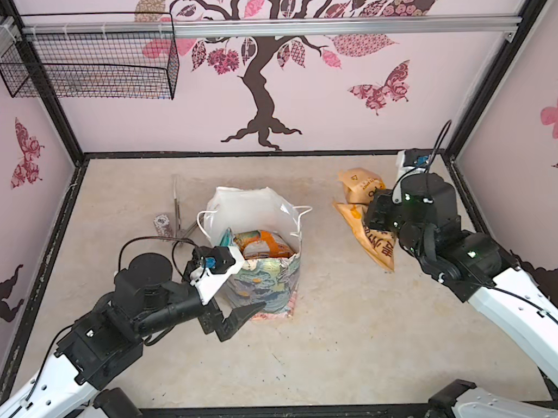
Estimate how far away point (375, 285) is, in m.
0.958
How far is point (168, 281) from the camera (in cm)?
50.9
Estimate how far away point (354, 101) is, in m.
1.148
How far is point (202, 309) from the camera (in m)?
0.589
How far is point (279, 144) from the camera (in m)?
1.259
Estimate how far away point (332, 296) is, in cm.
93.6
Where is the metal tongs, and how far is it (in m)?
(176, 204), 1.094 m
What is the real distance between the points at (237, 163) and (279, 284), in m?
0.537
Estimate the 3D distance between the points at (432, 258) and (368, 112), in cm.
73.7
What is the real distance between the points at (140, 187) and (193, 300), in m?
0.657
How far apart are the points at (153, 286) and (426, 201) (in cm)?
37.5
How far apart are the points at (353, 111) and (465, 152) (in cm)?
38.3
